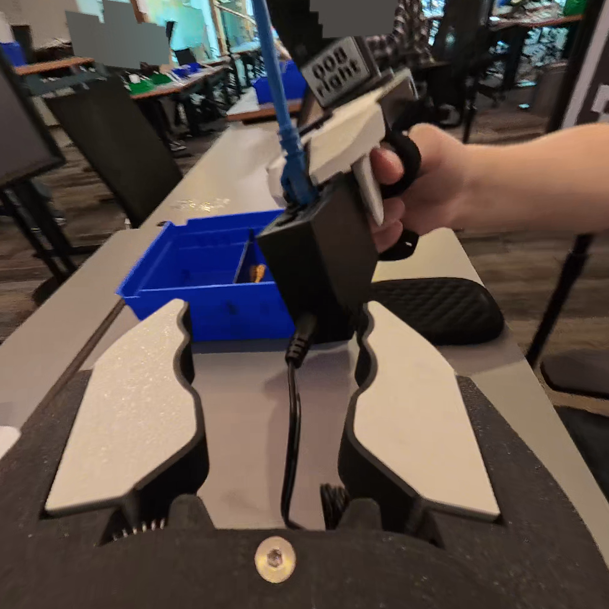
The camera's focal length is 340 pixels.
If you stretched a string from pixel (521, 68) straight to pixel (506, 71), how long would it be?
Options: 43 cm | 75 cm | 228 cm | 130 cm
75 cm
If you stretched a string from pixel (245, 354) straight to pixel (482, 235), how long would it be?
Options: 70 cm | 42 cm | 117 cm | 194 cm
194 cm
If you stretched a string from pixel (563, 42) straight to pixel (257, 89), how long would it be?
Options: 859 cm | 443 cm
443 cm
What's the camera's distance to pixel (563, 42)?
Options: 289 cm | 647 cm | 433 cm
433 cm
In terms of distance to the camera, which is greater: pixel (541, 125) or pixel (521, 68)?
Options: pixel (541, 125) | pixel (521, 68)
pixel (521, 68)
